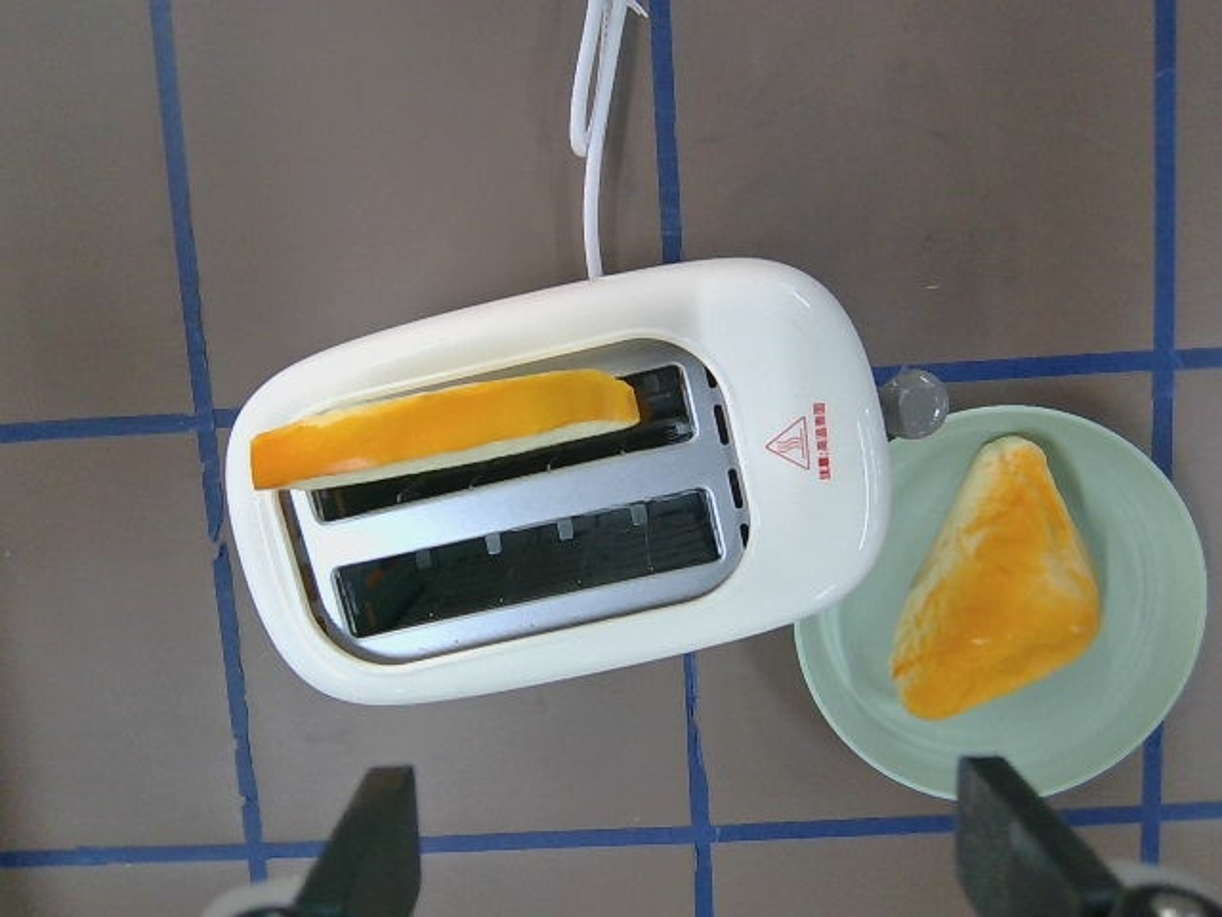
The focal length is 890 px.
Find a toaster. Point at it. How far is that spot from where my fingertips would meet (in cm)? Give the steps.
Where the fingertips would meet: pixel (680, 778), depth ≈ 16.0 cm
Toaster: pixel (718, 520), depth ≈ 29.5 cm
Ahead = object depth − fingertip depth = 29.5 − 16.0 = 13.5 cm
Right of the fingertips ≈ 2.3 cm
Down from the fingertips ≈ -3.7 cm
Straight-line distance = √(ahead² + right² + down²) = √(13.5² + 2.3² + (-3.7)²) = 14.2 cm
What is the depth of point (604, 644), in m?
0.299
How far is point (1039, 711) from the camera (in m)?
0.454
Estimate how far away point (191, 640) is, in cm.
47.9
